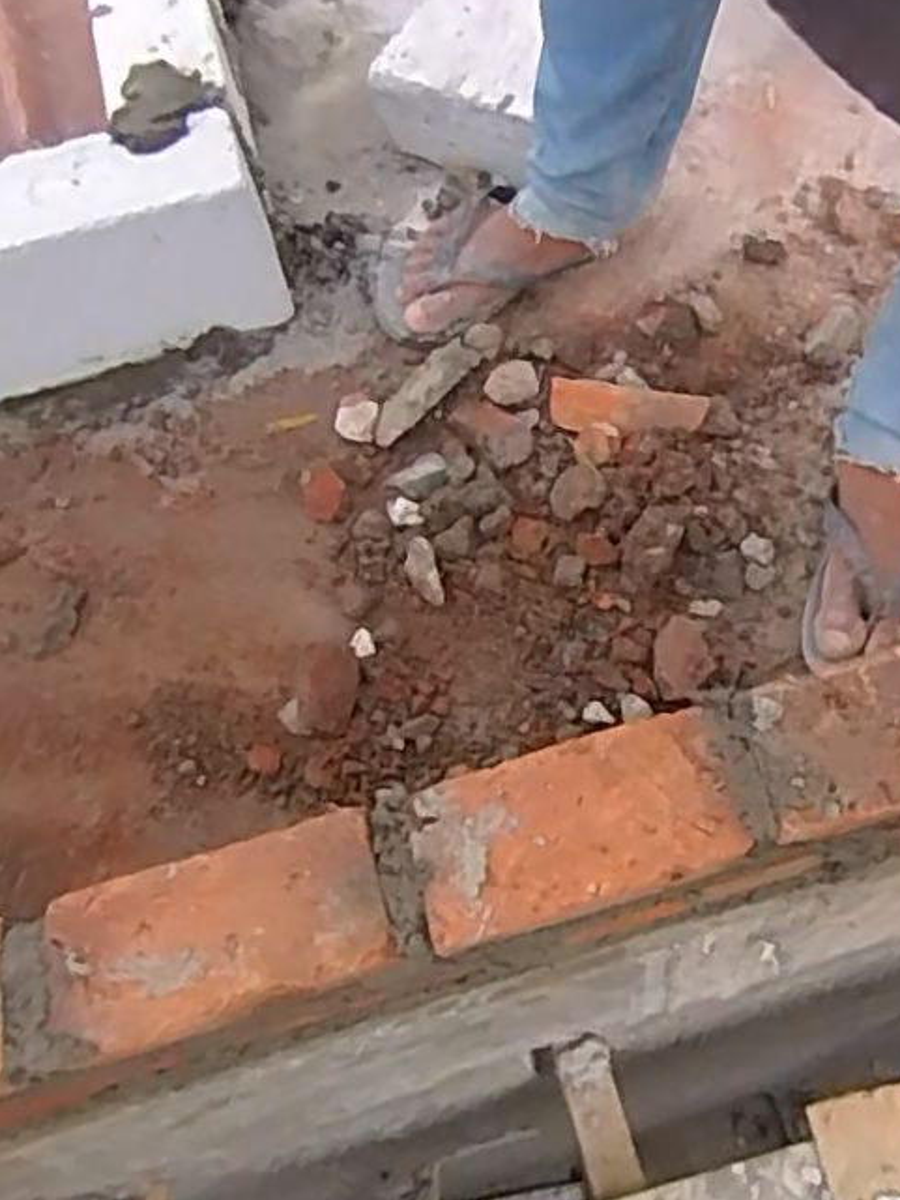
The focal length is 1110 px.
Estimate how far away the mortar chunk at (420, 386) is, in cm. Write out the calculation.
Edge pixels: (466, 345), (374, 443)
Real span ≈ 11.4 cm
Apparent span = √((466 - 374)² + (443 - 345)²) = 134 px
Distance from the camera = focal length × real span / apparent span = 1110 × 11.4 / 134 = 94.4 cm
